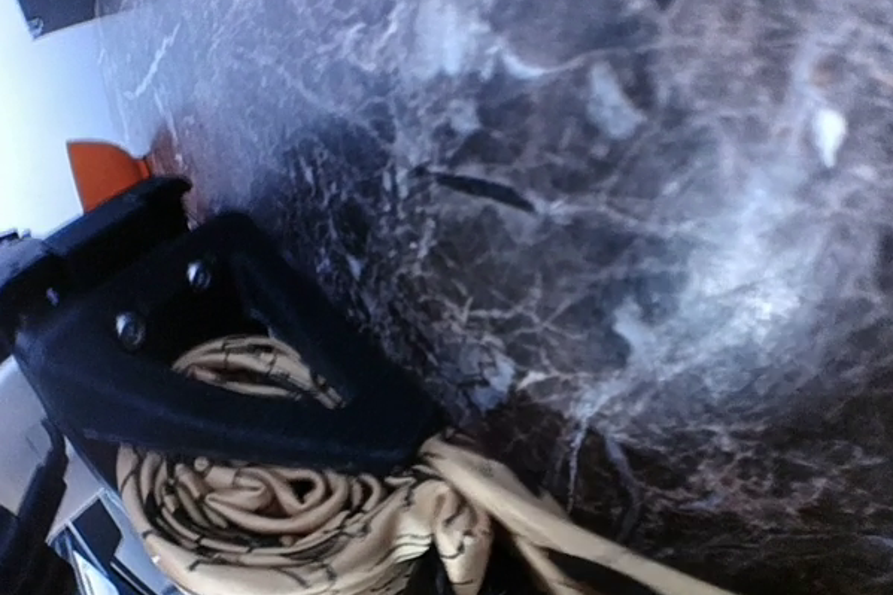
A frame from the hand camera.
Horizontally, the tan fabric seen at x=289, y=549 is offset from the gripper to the left.
